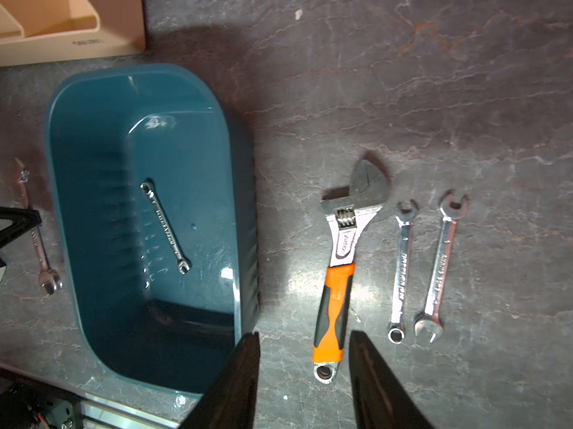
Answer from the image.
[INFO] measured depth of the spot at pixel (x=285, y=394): 26.6 cm
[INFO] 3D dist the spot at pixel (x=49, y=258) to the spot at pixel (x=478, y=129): 49.6 cm
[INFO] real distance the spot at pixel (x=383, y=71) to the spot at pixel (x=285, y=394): 31.0 cm
